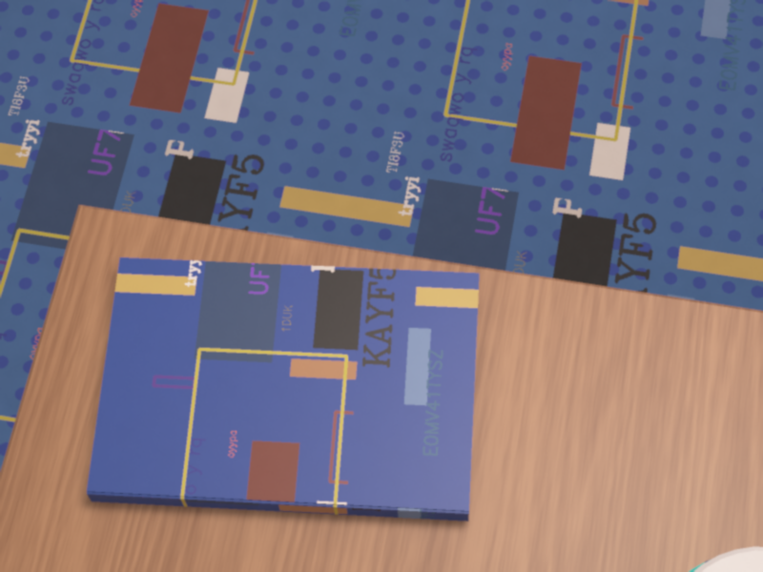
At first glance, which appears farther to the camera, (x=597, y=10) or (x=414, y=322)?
(x=597, y=10)

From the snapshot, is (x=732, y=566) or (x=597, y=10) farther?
(x=597, y=10)

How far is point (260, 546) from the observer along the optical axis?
2.448ft

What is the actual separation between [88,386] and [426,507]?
0.170 m

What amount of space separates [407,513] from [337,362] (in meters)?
0.077

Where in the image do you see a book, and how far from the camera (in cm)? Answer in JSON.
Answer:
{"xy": [288, 389], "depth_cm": 76.4}

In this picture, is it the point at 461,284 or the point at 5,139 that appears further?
the point at 5,139

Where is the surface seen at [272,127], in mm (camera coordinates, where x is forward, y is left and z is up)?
(1586, 103, 150)

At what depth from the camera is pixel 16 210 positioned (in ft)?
5.111

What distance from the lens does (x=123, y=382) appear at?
768 mm

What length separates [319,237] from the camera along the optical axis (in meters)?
1.536

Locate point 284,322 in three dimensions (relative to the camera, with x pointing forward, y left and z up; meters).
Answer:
(0.778, 0.045, -0.017)

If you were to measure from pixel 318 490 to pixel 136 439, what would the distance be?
0.086m

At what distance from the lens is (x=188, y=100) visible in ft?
5.255

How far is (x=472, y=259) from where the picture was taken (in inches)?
59.92

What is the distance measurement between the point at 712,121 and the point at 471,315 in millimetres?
858

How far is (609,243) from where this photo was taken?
1525 millimetres

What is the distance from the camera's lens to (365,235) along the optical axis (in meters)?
1.535
